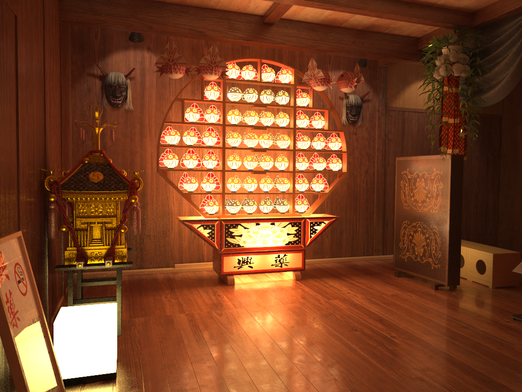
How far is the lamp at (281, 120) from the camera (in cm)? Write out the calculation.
Endpoints: (282, 111), (282, 126)
Physical size ≈ 15.6 cm
Apparent size = 126 - 111 = 15 px
Focal length ≈ 450 px
Distance = focal length × physical size / apparent size = 450 × 15.6 / 15 = 468.0 cm
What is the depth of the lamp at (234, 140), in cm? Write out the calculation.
Endpoints: (225, 139), (242, 139)
Physical size ≈ 16.2 cm
Apparent size = 242 - 225 = 17 px
Distance = focal length × physical size / apparent size = 450 × 16.2 / 17 = 428.8 cm
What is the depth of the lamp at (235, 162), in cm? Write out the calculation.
Endpoints: (229, 156), (239, 167)
Physical size ≈ 14.4 cm
Apparent size = √((239 - 229)² + (167 - 156)²) = 15 px
Distance = focal length × physical size / apparent size = 450 × 14.4 / 15 = 432.0 cm
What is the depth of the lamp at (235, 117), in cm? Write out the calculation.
Endpoints: (226, 116), (242, 116)
Physical size ≈ 15.0 cm
Apparent size = 242 - 226 = 16 px
Distance = focal length × physical size / apparent size = 450 × 15.0 / 16 = 421.9 cm
